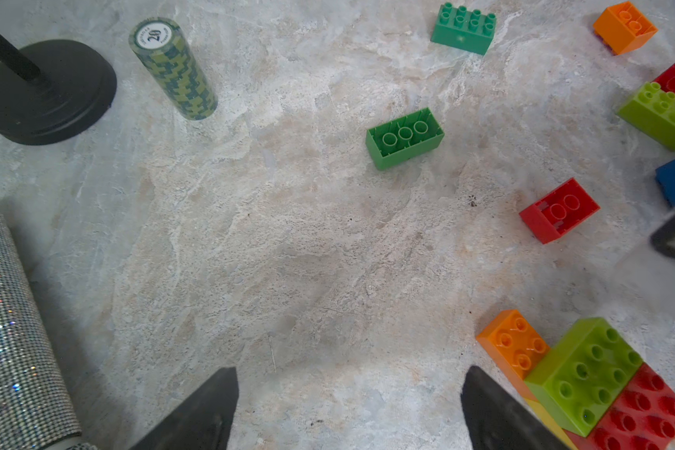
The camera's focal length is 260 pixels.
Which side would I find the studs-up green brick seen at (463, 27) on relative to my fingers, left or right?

Right

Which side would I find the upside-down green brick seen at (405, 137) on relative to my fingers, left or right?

Right

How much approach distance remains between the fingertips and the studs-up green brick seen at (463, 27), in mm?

279 mm

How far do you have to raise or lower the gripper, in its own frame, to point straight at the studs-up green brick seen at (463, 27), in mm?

139 mm up

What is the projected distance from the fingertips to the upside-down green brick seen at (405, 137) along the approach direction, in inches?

7.4 in

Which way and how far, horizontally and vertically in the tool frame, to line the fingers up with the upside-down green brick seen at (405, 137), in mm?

51 mm to the right / 47 mm up

